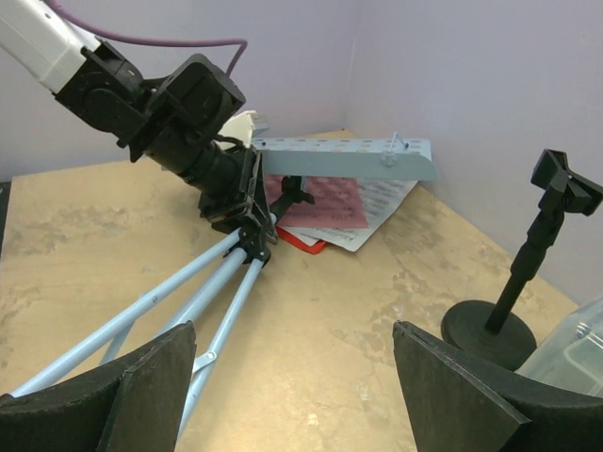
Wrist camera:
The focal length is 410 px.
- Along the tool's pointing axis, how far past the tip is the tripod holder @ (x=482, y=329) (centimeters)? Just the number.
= 19.5
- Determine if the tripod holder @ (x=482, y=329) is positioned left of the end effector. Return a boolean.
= False
